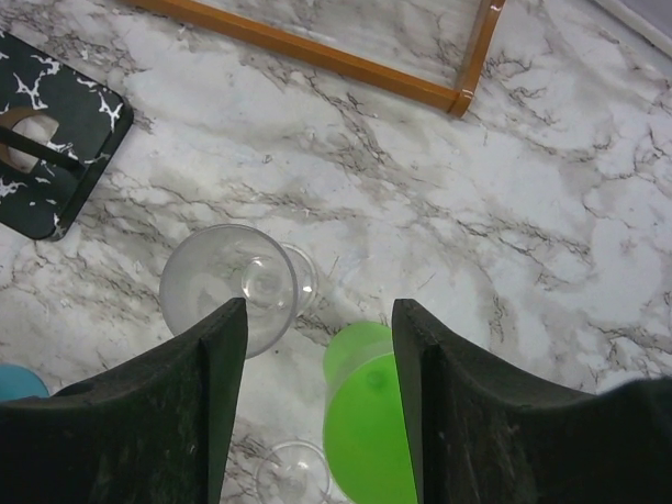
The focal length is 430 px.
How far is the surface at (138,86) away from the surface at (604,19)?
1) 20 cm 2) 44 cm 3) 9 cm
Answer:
2)
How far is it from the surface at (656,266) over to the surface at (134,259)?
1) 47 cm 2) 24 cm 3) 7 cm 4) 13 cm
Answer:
1)
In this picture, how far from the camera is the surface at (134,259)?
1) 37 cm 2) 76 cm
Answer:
1)
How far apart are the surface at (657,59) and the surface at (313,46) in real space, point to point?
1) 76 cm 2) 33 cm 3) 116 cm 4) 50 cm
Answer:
2)
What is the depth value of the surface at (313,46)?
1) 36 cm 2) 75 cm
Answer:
1)
